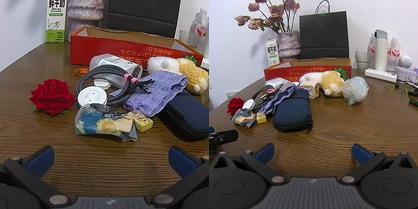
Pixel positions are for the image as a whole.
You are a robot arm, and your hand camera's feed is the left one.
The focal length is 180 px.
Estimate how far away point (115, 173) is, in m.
0.17
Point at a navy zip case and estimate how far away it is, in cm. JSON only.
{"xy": [190, 117], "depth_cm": 21.5}
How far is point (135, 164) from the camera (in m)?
0.18
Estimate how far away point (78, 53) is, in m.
0.41
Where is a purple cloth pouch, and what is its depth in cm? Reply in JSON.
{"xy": [152, 93], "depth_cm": 25.5}
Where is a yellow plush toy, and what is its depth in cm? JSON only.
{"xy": [193, 77], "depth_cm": 33.4}
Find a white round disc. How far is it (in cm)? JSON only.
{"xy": [92, 96], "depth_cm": 24.9}
